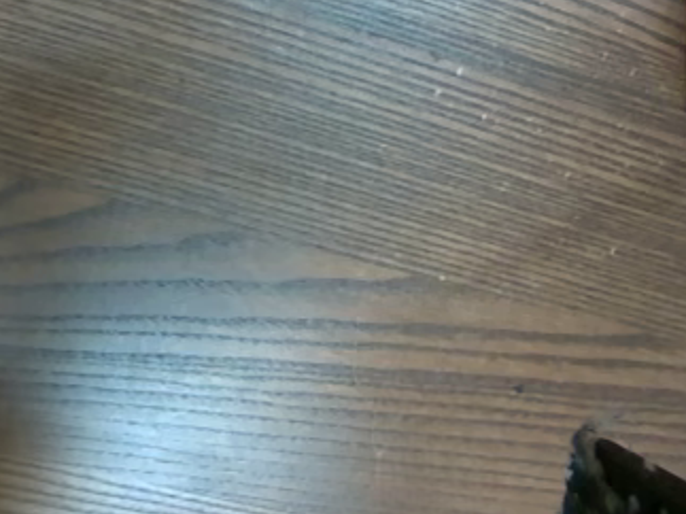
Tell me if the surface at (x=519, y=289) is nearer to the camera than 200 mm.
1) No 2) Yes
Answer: 1) No
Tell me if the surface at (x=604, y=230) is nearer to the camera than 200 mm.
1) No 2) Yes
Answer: 1) No
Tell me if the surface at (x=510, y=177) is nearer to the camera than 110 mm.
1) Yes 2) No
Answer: 2) No
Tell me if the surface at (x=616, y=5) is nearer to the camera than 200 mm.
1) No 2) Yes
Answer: 1) No
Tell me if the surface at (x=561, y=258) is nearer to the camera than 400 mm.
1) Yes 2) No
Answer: 1) Yes
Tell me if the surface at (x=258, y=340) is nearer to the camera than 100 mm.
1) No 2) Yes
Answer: 1) No
